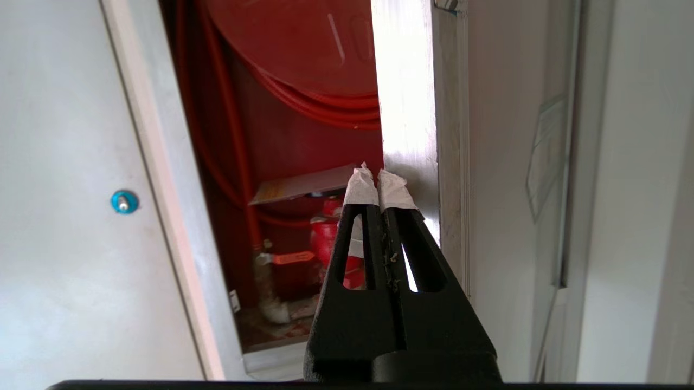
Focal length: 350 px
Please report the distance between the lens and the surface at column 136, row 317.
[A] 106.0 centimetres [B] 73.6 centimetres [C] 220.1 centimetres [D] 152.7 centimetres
B
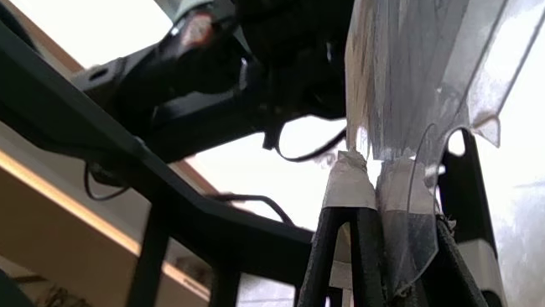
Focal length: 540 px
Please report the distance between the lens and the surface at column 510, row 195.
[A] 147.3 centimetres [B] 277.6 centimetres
A
